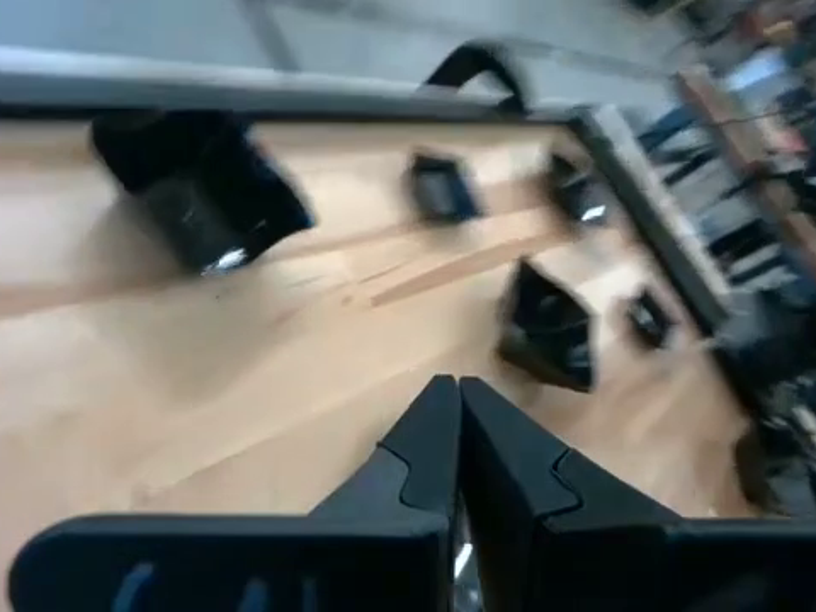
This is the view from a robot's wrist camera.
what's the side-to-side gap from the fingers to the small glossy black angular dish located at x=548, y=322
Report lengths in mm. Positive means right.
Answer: 93
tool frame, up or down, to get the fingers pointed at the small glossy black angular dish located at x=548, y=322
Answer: down
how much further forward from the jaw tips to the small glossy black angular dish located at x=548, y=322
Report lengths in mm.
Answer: 303
